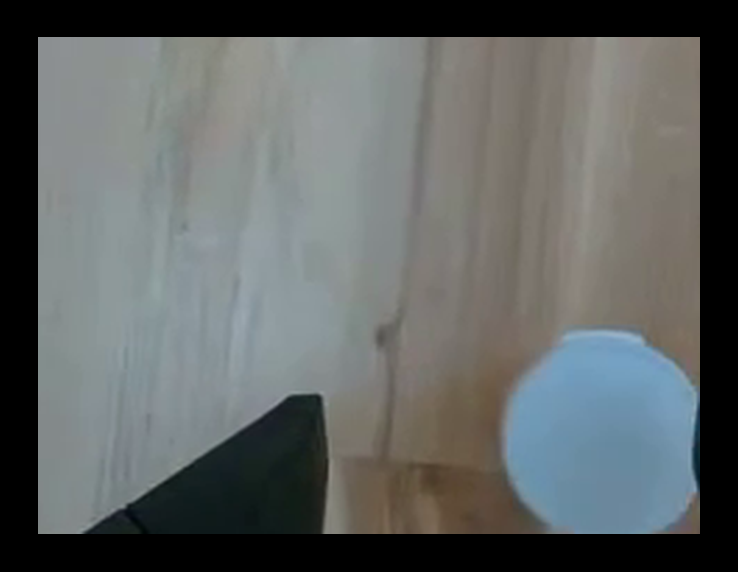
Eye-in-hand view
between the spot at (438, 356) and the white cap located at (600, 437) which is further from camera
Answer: The spot at (438, 356), it's more distant.
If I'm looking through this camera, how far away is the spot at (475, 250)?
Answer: I'd estimate 17.9 cm.
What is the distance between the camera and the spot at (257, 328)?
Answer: 18.1 cm from the camera.
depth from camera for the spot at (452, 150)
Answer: Approximately 18.1 cm.
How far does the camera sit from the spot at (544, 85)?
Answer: Around 18.0 cm.
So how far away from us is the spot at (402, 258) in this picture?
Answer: About 18.0 cm.
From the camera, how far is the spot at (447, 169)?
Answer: Somewhere near 18.0 cm.
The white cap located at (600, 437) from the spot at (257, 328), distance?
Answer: I get 8.5 cm.
